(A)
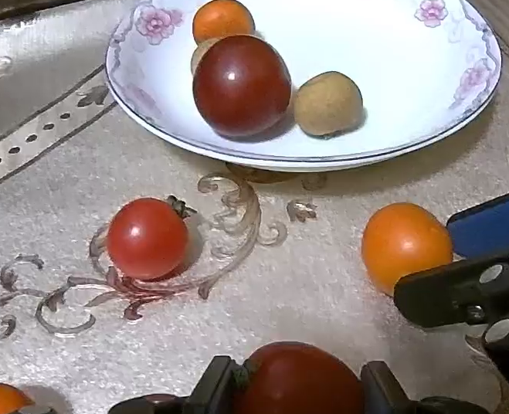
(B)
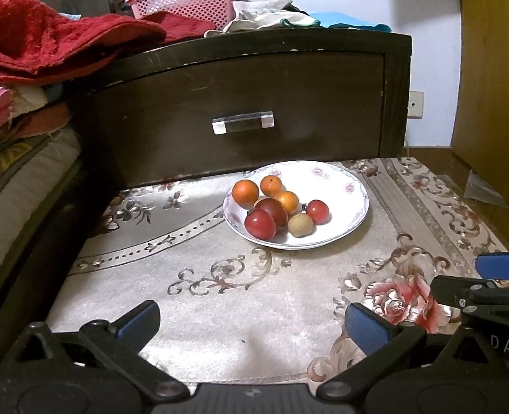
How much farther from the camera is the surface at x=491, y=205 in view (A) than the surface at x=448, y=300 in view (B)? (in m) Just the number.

0.039

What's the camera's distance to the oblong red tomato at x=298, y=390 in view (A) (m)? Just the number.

0.130

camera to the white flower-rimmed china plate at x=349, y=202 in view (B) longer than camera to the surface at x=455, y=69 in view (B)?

No.

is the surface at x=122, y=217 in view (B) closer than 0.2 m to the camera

No.

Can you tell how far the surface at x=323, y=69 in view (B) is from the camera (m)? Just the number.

0.369

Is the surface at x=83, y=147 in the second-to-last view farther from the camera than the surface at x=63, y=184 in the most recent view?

No.

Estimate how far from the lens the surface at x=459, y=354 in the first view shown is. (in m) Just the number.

0.176

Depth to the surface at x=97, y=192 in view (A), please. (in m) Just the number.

0.236

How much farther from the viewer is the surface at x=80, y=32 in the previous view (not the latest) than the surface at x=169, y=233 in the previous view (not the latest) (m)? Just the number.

0.122

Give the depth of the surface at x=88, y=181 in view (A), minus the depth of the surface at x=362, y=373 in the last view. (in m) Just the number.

0.180

